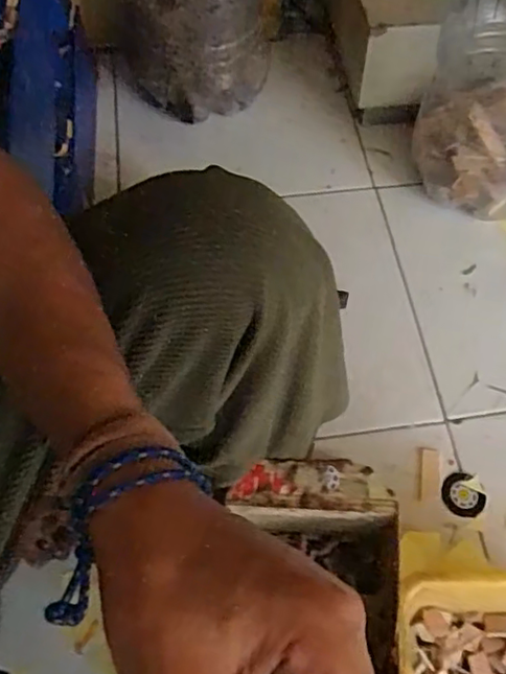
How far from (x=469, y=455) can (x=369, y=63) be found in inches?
23.71

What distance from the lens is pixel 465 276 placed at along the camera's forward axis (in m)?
0.92

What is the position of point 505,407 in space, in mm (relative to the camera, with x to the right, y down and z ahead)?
(326, 90, 831)

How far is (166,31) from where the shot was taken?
87.8 cm

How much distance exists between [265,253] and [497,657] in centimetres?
53.1

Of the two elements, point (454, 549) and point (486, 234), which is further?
point (486, 234)

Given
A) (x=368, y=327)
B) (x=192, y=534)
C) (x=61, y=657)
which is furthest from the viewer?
(x=368, y=327)

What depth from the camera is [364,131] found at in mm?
1053

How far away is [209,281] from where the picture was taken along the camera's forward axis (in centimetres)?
36.5

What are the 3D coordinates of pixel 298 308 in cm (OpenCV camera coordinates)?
(2.7, -1.7, 38.8)

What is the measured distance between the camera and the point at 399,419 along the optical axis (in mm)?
820

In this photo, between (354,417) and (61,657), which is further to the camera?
(354,417)

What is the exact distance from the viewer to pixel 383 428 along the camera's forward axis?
81.0 centimetres

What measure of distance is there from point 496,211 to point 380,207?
0.569 ft

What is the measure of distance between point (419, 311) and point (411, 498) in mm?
265

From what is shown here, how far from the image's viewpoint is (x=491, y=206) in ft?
2.96

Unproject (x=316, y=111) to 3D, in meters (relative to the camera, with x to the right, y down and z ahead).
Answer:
(0.113, -0.403, 1.142)

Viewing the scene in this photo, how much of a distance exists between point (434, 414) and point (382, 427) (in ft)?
0.24

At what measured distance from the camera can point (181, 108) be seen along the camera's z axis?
1005 mm

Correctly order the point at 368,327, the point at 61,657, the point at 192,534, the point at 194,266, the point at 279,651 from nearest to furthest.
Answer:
the point at 279,651
the point at 192,534
the point at 194,266
the point at 61,657
the point at 368,327

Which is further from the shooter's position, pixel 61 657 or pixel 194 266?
pixel 61 657

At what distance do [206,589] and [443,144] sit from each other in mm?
837

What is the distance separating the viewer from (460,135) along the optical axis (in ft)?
2.83
